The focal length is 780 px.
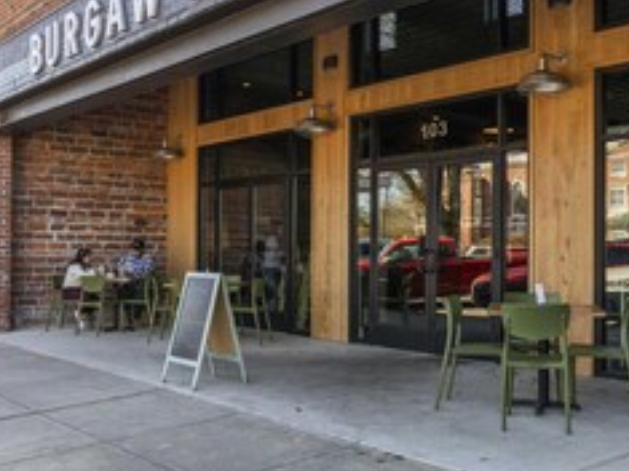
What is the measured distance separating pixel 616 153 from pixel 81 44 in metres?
5.72

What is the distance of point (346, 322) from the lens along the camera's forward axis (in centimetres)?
963

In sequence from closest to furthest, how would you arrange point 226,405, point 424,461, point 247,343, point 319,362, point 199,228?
point 424,461
point 226,405
point 319,362
point 247,343
point 199,228

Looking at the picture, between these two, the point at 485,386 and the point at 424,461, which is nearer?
the point at 424,461

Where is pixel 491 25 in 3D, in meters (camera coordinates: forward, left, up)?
(8.14, -1.87, 2.21)

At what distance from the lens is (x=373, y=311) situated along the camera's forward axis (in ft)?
30.9

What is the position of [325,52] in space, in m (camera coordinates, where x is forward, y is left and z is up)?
(9.99, -0.16, 2.35)

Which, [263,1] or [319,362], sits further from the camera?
[319,362]

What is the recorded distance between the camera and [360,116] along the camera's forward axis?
9.56 m

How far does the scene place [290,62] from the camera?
420 inches

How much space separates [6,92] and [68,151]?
169 centimetres

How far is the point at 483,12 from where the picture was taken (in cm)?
823

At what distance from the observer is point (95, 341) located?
1023 cm

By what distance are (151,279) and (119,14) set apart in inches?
169

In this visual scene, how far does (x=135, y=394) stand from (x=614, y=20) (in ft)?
17.9

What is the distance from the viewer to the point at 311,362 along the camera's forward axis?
8199mm

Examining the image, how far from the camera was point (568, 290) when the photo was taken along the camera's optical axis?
727 centimetres

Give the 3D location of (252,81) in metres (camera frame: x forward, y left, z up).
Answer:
(11.27, 0.87, 2.21)

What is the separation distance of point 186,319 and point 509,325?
3224mm

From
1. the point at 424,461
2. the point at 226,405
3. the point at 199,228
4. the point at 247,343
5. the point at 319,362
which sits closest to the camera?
the point at 424,461

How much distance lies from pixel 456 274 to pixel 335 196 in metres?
2.04

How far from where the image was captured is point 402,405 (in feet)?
19.9

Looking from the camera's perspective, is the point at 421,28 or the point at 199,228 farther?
the point at 199,228
